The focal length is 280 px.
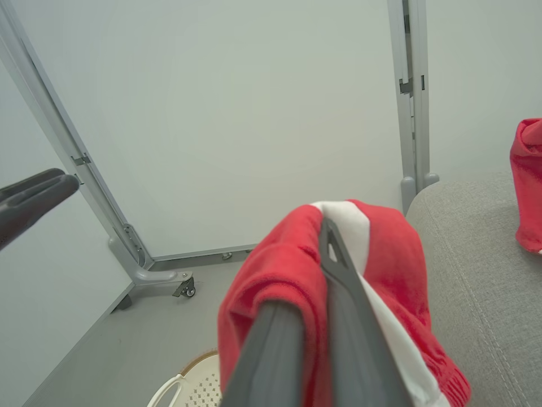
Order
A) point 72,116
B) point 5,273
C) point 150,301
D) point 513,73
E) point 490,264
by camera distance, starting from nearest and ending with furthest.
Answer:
point 490,264
point 513,73
point 5,273
point 72,116
point 150,301

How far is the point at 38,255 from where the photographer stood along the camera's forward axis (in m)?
0.74

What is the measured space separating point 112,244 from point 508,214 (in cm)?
101.6

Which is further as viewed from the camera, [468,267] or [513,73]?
[513,73]

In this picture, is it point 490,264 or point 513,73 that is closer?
point 490,264

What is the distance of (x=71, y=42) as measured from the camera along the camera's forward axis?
0.80 metres

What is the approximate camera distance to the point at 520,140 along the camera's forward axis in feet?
0.82

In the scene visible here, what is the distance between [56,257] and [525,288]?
979 mm

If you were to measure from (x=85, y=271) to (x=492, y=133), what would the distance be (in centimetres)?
118.6

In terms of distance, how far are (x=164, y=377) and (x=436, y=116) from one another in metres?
0.96

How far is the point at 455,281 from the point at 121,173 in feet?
3.26

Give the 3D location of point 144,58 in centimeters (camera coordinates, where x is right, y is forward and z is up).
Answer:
(-33.9, 77.8, 39.0)

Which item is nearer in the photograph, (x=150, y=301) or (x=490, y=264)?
(x=490, y=264)

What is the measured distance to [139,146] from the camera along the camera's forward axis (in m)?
0.91

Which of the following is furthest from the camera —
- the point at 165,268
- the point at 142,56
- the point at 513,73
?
the point at 165,268

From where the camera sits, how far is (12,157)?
71.8 centimetres

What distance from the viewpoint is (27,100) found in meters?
0.77

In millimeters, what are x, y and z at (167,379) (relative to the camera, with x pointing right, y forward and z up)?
(-253, 710, -437)

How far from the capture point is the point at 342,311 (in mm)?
67

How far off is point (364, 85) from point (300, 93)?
0.552 feet

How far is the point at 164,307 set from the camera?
966 mm

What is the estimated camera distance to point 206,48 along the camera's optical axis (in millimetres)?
731

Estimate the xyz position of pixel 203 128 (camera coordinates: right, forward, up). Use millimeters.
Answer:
(-194, 835, 218)
